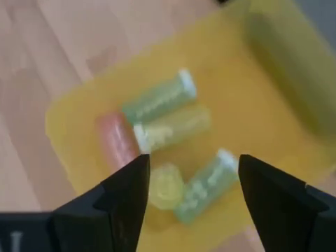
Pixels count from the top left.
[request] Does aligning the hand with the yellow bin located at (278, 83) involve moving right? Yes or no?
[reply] yes
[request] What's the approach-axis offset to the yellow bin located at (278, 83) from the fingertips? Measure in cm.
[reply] 11.3 cm
